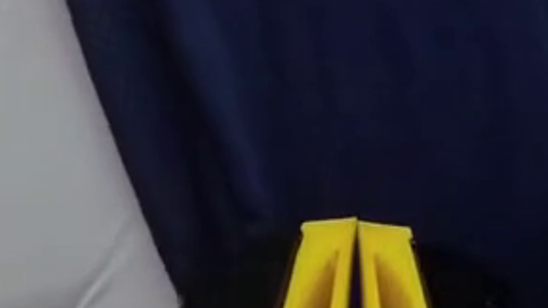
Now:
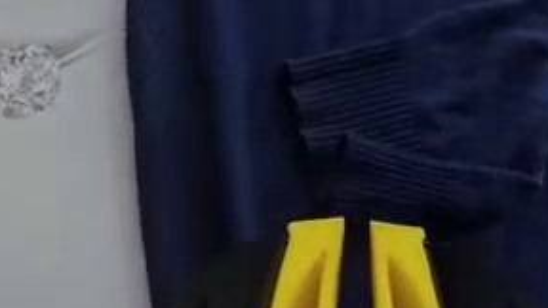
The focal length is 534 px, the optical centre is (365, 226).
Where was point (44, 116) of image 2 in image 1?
out of view
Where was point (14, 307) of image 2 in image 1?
[6, 225]
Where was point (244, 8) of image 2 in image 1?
out of view
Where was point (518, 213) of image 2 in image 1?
out of view
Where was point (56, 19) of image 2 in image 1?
out of view
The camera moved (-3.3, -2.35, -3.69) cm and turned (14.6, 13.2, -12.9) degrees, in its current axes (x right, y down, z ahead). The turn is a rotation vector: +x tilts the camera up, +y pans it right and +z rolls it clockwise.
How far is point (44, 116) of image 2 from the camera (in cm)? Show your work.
Same point in image 1: out of view, so can't triangulate
Depth: about 17.2 cm
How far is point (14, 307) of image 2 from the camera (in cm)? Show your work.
Same point in image 1: (6, 225)
Lens distortion: too large to triangulate
Depth: about 16.1 cm
